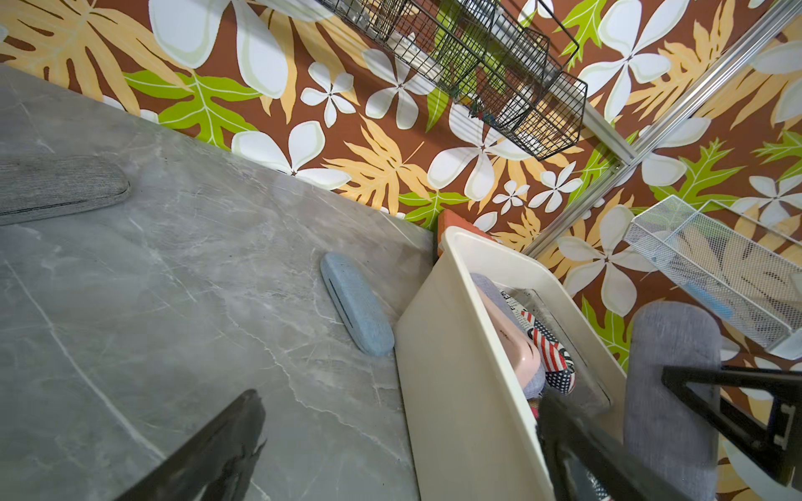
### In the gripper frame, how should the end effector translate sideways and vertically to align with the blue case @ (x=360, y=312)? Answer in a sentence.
The in-plane displacement from the gripper axis to the blue case @ (x=360, y=312) amounts to 50 mm to the left and 149 mm down.

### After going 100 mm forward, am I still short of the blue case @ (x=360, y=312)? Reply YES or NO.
YES

